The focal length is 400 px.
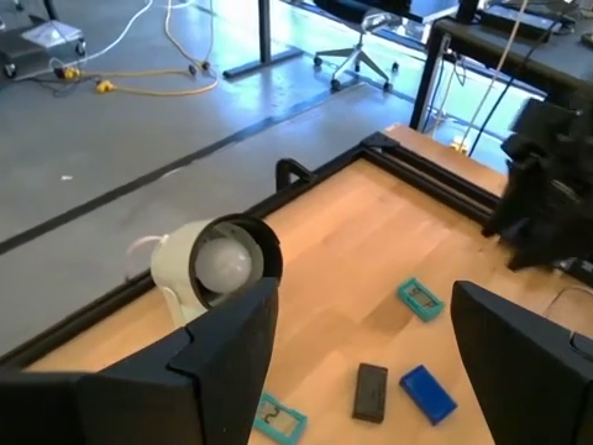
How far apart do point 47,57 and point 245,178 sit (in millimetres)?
1851

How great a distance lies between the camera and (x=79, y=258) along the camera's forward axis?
1.705m

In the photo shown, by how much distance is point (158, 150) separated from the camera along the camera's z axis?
2286 mm

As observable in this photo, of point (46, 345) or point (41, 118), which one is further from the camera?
point (41, 118)

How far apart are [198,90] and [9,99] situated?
3.705 ft

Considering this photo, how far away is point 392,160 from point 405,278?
0.965 ft

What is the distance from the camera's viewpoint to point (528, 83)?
0.905 metres

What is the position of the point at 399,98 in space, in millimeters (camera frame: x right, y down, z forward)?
(766, -919, 2915)

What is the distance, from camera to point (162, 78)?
2906mm

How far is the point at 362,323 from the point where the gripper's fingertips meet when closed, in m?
0.455

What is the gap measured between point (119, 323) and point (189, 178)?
165.6cm

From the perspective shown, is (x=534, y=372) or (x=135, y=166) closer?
(x=534, y=372)

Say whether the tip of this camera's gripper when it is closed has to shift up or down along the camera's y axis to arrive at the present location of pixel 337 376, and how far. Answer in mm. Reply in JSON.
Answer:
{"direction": "down", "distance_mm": 169}

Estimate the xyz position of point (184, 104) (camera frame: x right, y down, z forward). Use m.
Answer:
(-0.722, -0.768, 2.667)

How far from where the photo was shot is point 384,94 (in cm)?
295.0

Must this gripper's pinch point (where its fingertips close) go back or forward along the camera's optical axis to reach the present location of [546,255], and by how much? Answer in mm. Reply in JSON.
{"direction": "forward", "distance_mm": 218}

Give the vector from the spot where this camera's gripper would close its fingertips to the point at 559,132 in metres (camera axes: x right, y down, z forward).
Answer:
(0.190, -0.091, 0.193)

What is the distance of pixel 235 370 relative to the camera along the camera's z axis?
0.244 ft

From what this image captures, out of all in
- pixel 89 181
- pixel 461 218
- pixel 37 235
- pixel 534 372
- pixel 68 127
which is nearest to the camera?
pixel 534 372

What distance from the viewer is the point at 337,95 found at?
2890 millimetres

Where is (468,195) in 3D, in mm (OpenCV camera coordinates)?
(326, -50, 733)

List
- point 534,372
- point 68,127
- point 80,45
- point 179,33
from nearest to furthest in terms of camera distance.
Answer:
point 534,372 → point 68,127 → point 80,45 → point 179,33

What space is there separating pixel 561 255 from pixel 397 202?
41.5cm

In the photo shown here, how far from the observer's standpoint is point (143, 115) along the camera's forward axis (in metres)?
2.537

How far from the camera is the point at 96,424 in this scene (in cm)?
3.9

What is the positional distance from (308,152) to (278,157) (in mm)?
184

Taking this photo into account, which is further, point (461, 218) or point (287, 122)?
point (287, 122)
